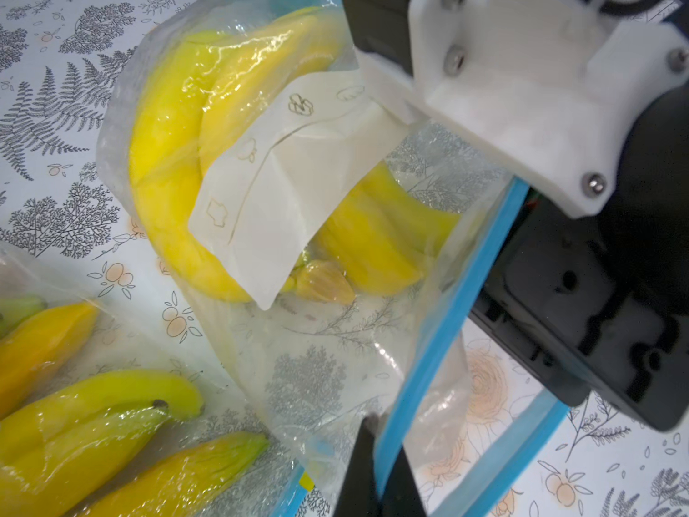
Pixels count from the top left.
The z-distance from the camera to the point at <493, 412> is 18.3 centimetres.
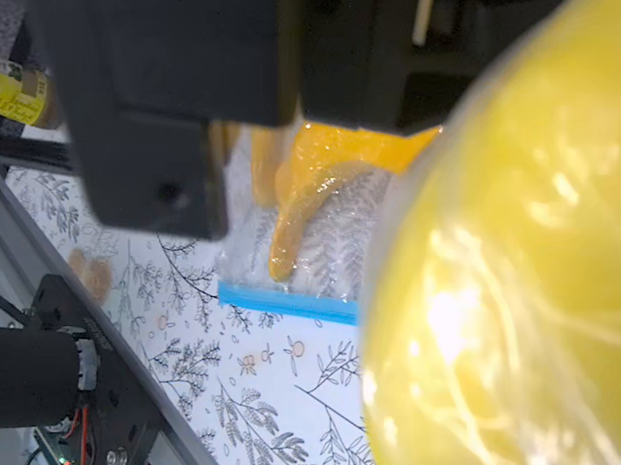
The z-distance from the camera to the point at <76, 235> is 54.8 centimetres.
